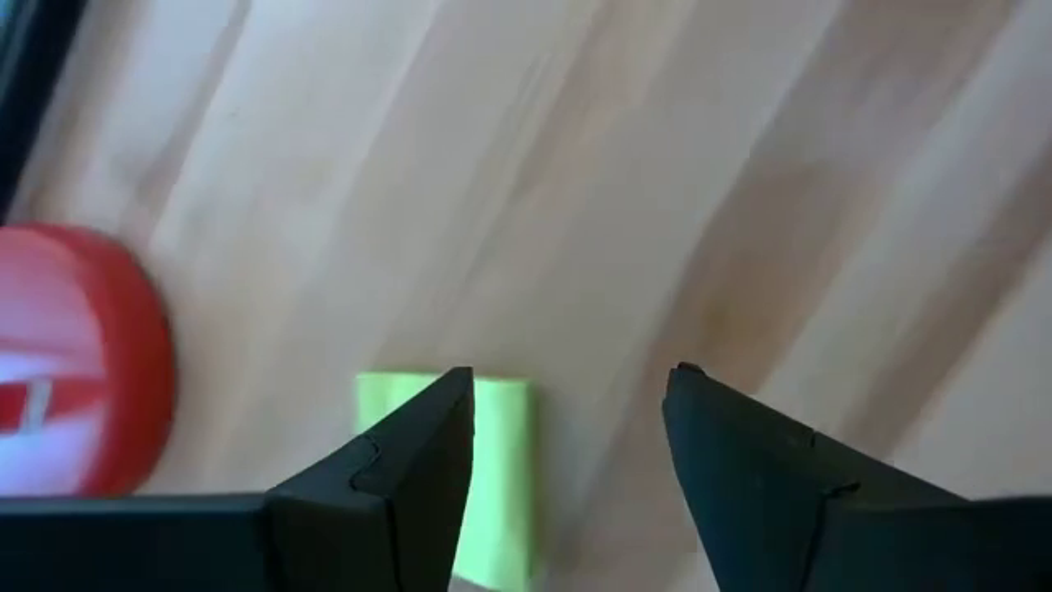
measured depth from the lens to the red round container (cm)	22.4
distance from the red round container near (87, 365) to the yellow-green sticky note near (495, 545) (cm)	18.8
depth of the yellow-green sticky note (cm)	18.9
